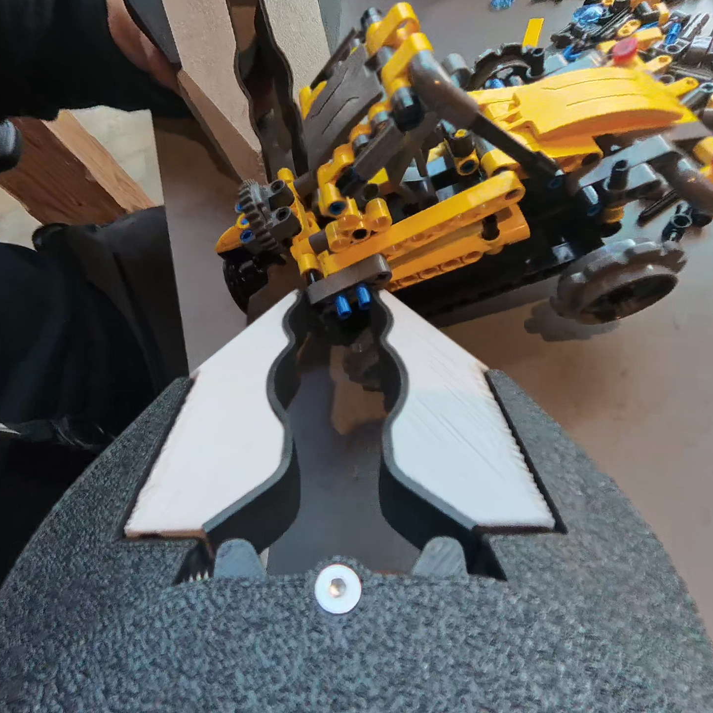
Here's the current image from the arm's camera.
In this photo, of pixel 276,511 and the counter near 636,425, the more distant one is the counter near 636,425.
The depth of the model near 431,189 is 12.4 cm.
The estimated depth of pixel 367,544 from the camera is 15.3 cm.
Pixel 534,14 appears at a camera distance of 25.1 cm.
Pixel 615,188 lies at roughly 11.8 cm from the camera.
